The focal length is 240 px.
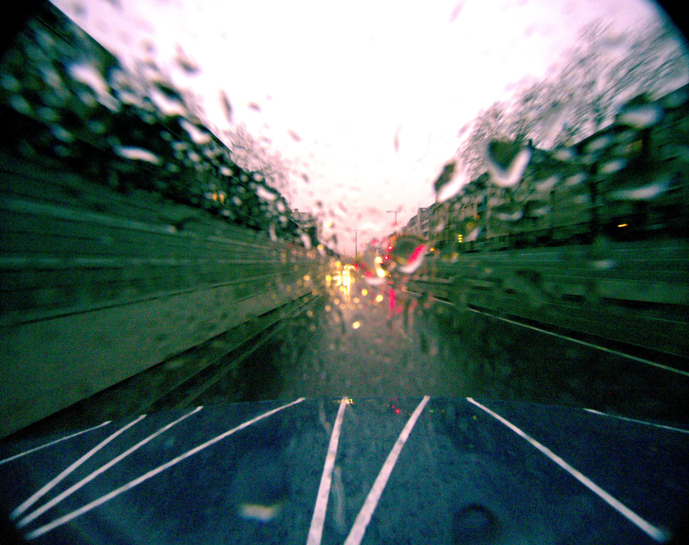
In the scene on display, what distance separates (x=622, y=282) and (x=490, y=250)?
39.6ft

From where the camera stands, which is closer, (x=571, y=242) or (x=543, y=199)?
(x=571, y=242)

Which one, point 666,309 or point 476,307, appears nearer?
point 476,307

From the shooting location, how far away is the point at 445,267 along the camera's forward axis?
3506 cm

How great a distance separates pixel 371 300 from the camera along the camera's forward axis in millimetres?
14208

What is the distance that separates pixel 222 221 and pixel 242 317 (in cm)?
255

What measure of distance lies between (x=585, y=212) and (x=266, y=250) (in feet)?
124

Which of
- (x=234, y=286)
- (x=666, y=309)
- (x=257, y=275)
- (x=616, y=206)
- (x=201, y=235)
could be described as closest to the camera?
(x=201, y=235)

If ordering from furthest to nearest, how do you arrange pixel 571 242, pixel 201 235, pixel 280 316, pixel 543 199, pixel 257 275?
pixel 543 199 > pixel 571 242 > pixel 280 316 > pixel 257 275 > pixel 201 235

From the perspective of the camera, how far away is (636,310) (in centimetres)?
1167

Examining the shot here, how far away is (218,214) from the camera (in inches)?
207

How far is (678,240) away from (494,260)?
1304 cm

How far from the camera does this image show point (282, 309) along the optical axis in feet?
34.9

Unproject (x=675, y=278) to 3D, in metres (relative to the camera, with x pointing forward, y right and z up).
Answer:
(10.35, 14.09, -0.13)

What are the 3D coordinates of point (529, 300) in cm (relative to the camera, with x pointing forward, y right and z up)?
(1866, 1415, -194)

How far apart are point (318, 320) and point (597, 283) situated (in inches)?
630

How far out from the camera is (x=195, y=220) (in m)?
4.64

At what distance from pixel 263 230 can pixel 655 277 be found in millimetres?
17110

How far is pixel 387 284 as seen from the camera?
29721mm

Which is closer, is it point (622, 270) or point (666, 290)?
point (666, 290)

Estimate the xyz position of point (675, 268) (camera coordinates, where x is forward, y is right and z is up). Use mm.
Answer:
(10328, 14053, 273)

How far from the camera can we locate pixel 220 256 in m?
5.49

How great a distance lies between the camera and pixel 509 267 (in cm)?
2113
